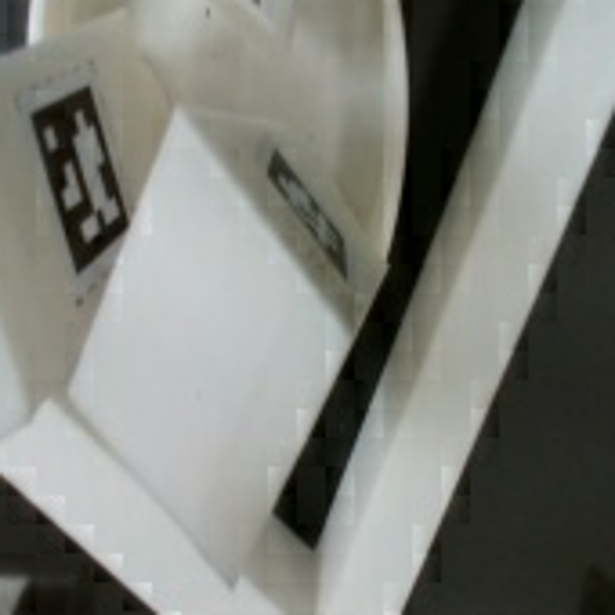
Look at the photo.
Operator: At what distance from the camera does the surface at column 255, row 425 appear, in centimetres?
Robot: About 9.9 cm.
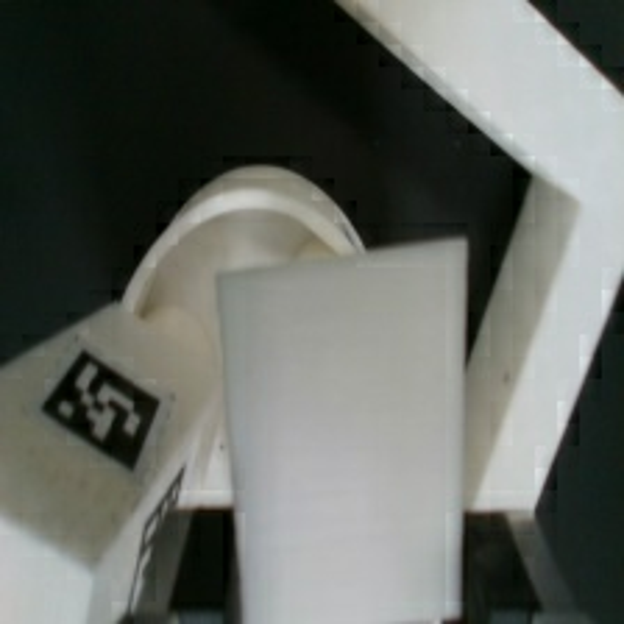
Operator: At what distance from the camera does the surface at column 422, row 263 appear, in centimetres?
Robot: About 7.2 cm.
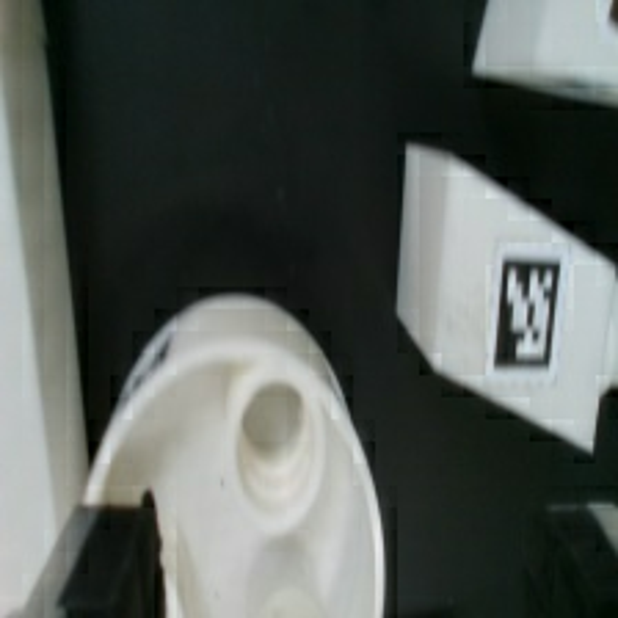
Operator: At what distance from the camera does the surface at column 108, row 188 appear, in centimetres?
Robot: About 14.8 cm.
